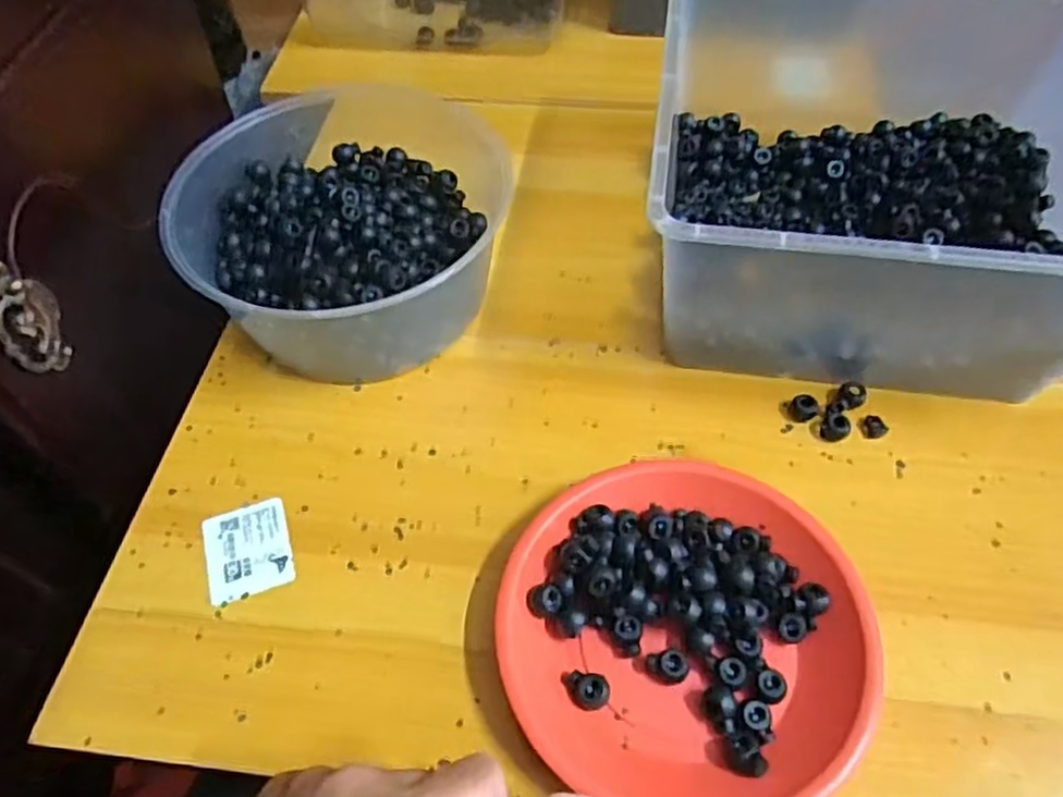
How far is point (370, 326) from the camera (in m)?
0.511
